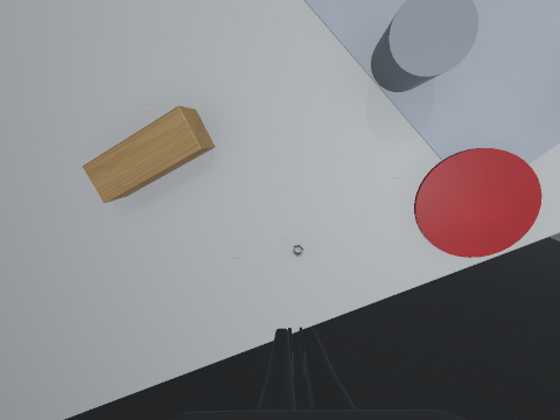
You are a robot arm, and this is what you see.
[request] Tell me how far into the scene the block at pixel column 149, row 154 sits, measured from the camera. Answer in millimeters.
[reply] 244
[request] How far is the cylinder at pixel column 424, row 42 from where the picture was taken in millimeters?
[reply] 175
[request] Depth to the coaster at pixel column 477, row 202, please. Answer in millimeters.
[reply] 250
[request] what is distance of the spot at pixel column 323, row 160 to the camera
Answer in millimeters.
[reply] 263
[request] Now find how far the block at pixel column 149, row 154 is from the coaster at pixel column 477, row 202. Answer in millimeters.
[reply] 279
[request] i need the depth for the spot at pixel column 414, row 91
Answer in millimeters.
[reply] 240
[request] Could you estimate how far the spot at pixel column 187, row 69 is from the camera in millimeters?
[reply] 259
